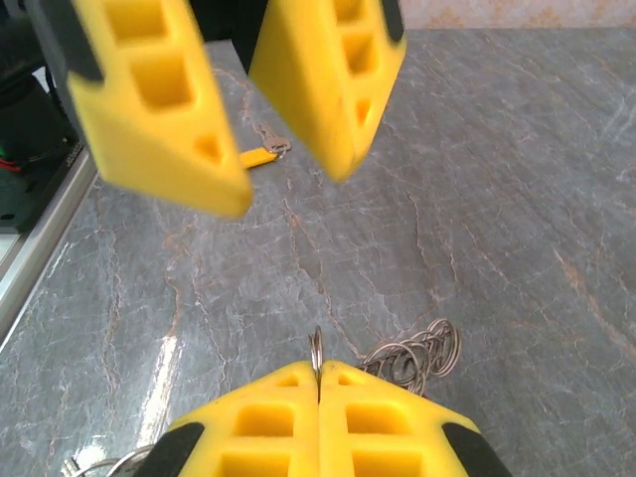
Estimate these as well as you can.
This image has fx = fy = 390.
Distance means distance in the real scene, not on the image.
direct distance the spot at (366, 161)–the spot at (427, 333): 6.7 in
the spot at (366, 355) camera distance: 9.8 in
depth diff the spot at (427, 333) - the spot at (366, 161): -4.1 in
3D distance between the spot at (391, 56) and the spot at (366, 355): 7.5 in
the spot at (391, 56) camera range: 4.1 in
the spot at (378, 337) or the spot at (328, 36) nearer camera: the spot at (328, 36)
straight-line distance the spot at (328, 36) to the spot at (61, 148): 14.2 in
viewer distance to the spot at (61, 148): 14.1 in
